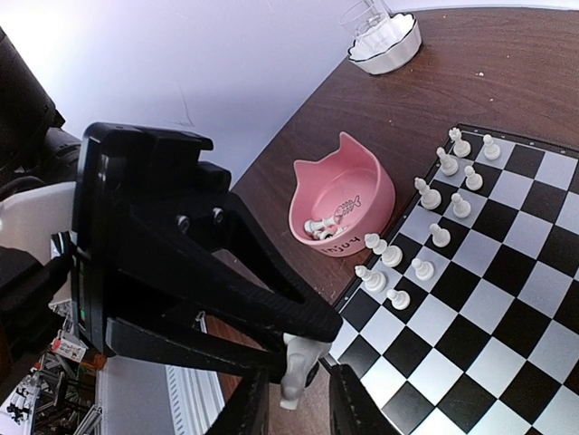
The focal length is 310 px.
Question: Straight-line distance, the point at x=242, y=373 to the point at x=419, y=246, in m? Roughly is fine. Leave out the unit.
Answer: 0.21

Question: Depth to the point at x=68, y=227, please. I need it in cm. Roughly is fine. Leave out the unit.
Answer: 9

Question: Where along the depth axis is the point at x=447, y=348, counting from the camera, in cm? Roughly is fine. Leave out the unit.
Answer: 19

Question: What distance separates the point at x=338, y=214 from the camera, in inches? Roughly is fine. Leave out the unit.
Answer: 14

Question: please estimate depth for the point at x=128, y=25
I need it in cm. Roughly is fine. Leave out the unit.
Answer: 47

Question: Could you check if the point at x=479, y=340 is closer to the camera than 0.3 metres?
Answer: Yes.

